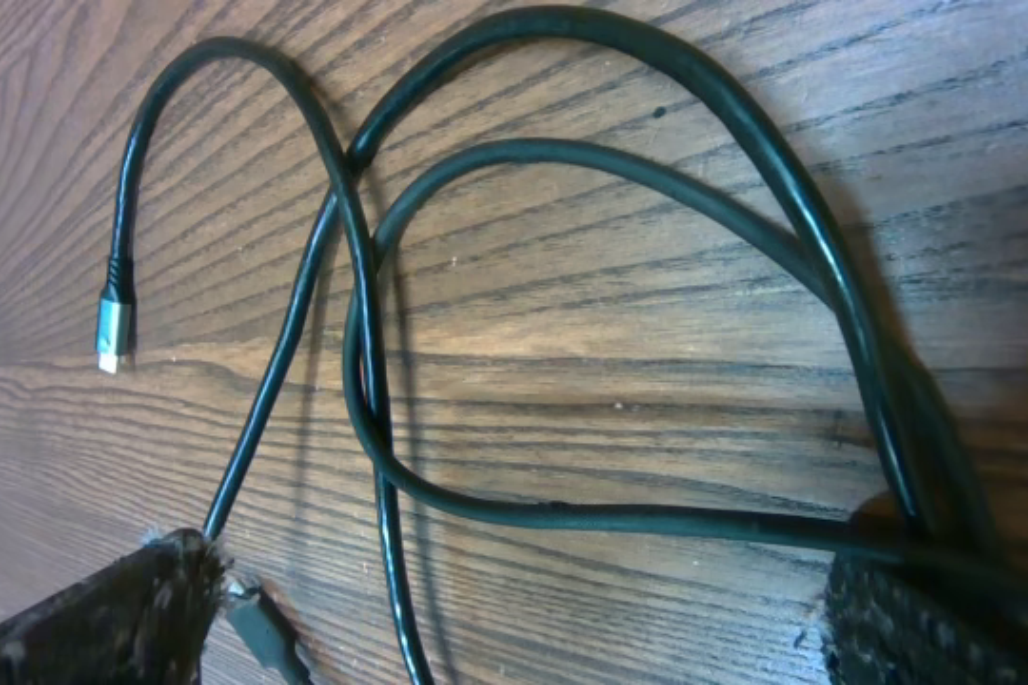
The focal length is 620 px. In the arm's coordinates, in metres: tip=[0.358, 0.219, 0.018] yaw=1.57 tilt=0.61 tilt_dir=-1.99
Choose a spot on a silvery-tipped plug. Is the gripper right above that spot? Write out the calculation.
Silvery-tipped plug: at (111, 313)
Spot straight below the gripper: (613, 497)
Error right in the image ≈ -0.194 m
Error up in the image ≈ 0.019 m
Image right, in the arm's axes = (cos(yaw), sin(yaw)) = (cos(1.57), sin(1.57)) = (0.001, 1.000)
Image up, in the arm's axes = (-sin(yaw), cos(yaw)) = (-1.000, 0.001)
Move = error right × image right + error up × image up = -0.194 × (0.001, 1.000) + 0.019 × (-1.000, 0.001) = (-0.019, -0.194) m
Target = tip + move = (0.358, 0.219) + (-0.019, -0.194) = (0.339, 0.025) m
Length of the move = √((-0.019)² + (-0.194)²) = 0.195 m
Lined up (within 0.02 m)? 0.195 ≥ 0.02, so no
